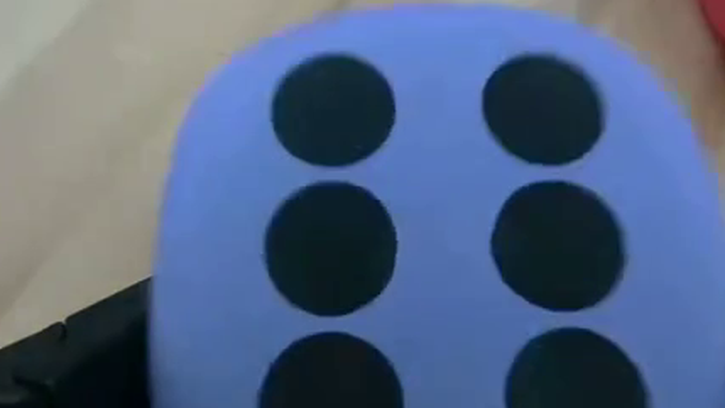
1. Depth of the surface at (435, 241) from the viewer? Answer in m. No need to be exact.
0.07 m from the camera.
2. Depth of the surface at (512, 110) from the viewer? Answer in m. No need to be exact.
0.07 m from the camera.
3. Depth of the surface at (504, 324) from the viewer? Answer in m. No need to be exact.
0.06 m from the camera.
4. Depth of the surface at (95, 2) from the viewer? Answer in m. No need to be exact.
0.18 m from the camera.
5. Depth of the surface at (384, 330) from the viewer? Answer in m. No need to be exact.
0.06 m from the camera.
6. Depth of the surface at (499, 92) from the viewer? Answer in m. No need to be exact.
0.07 m from the camera.
